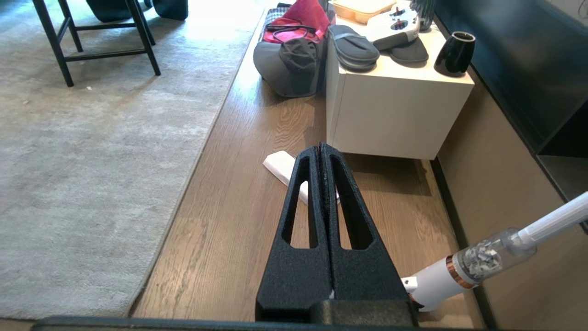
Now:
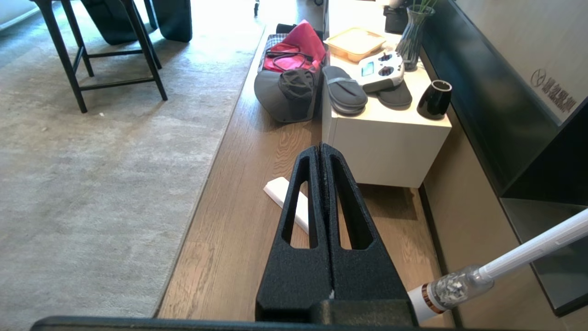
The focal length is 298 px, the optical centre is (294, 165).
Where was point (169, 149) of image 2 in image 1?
[161, 122]
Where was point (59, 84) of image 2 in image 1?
[45, 58]
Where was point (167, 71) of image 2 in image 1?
[161, 48]
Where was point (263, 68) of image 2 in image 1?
[263, 40]
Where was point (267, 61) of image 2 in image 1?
[267, 34]
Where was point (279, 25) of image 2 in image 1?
[280, 4]
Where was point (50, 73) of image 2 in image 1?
[36, 48]
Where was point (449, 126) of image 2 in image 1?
[471, 83]
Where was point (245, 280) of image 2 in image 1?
[242, 258]
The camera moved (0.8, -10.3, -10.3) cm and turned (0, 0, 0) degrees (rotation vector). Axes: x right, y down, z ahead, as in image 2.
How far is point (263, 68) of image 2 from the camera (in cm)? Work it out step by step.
In image 1: (263, 40)
Lens distortion: small
With the camera's turn undone = (263, 40) rotated by (0, 0, 0) degrees = (263, 40)
Shift in y = 40 - 68 = -28 px
Pixels from centre = 40 - 165 = -125 px
Depth = (focal length * move down - pixels from centre * move ahead) / shift = (298 * (-10.3) - (-125) * (-10.3)) / (-28) = (-3069.4 - 1287.5) / (-28) = -4356.9 / (-28) = 155.6 cm
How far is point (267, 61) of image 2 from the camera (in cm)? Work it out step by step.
In image 1: (267, 34)
Lens distortion: small
With the camera's turn undone = (267, 34) rotated by (0, 0, 0) degrees = (267, 34)
Shift in y = 34 - 61 = -27 px
Pixels from centre = 34 - 165 = -131 px
Depth = (focal length * move down - pixels from centre * move ahead) / shift = (298 * (-10.3) - (-131) * (-10.3)) / (-27) = (-3069.4 - 1349.3) / (-27) = -4418.7 / (-27) = 163.7 cm
